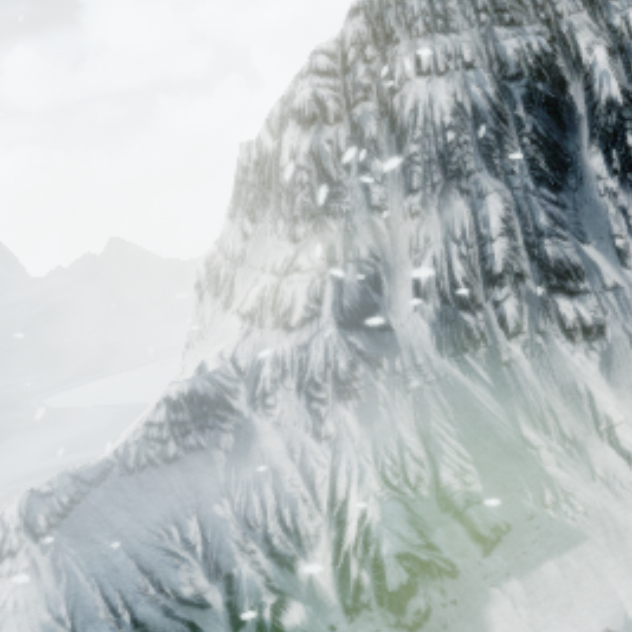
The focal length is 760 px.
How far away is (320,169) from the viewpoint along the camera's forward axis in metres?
7.18

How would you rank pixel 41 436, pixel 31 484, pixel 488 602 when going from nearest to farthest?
pixel 488 602, pixel 31 484, pixel 41 436

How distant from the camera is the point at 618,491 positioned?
4853mm

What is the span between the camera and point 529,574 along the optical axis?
4452 mm

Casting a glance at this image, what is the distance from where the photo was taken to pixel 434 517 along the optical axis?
16.0 ft

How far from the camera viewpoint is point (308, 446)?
18.1 feet

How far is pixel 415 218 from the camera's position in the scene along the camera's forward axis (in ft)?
22.0

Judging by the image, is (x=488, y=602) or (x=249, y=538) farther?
(x=249, y=538)

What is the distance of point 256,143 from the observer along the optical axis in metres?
8.09

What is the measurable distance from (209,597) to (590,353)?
10.8 ft

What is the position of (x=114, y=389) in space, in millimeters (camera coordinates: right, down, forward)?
(-5048, 1867, 19005)

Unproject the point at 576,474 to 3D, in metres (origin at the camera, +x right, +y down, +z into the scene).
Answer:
(1.74, 1.07, 5.03)

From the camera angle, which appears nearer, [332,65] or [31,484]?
[332,65]

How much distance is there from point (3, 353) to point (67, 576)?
951 inches

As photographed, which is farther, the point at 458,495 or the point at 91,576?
the point at 458,495

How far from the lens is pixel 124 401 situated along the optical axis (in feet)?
53.8

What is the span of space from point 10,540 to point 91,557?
23.9 inches

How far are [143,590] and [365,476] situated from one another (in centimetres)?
160

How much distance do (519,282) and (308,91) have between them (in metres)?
3.06

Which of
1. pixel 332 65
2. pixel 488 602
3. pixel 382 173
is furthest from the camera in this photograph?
pixel 332 65

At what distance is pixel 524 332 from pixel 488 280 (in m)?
0.53

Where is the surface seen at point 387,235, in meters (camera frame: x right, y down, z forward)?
(0.64, -0.71, 6.77)

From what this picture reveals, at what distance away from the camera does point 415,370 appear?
5.86m
